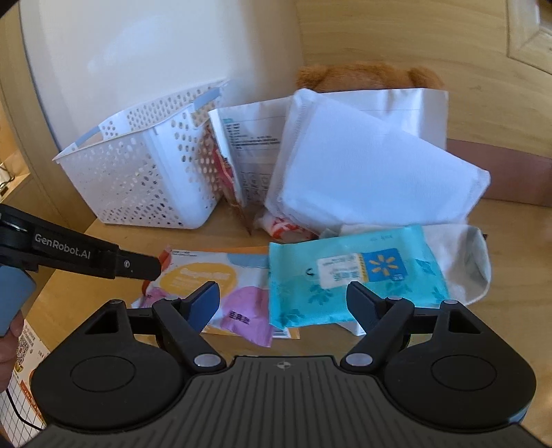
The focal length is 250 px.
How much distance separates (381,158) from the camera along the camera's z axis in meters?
0.199

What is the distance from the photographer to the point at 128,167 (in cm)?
27.4

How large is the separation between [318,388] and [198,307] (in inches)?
2.81

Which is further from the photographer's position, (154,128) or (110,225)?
(110,225)

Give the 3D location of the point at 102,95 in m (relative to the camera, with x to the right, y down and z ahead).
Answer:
(-0.406, -0.293, 0.427)

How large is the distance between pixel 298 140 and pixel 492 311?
0.253m

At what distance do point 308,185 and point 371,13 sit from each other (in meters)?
0.200

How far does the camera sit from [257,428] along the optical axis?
0.036 metres

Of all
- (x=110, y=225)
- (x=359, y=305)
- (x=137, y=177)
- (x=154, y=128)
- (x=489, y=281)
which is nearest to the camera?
(x=359, y=305)

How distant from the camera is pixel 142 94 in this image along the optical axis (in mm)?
411

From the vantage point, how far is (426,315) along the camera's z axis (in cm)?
7.9

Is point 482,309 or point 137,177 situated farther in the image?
point 137,177

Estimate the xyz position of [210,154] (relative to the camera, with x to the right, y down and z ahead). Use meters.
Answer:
(-0.097, -0.095, 0.336)

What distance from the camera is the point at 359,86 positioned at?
0.672 feet

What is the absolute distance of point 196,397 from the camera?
4.3 cm

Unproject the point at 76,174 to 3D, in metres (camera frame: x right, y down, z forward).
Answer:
(-0.331, -0.080, 0.315)

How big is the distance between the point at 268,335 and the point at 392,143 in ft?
0.584

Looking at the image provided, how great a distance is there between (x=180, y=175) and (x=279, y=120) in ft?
0.429

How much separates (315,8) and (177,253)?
0.296 m

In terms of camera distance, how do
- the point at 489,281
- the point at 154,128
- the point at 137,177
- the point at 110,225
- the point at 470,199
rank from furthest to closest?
the point at 110,225 > the point at 137,177 > the point at 154,128 > the point at 470,199 > the point at 489,281

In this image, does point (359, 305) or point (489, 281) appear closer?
point (359, 305)

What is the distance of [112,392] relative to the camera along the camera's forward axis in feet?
0.126

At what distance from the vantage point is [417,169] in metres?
0.191
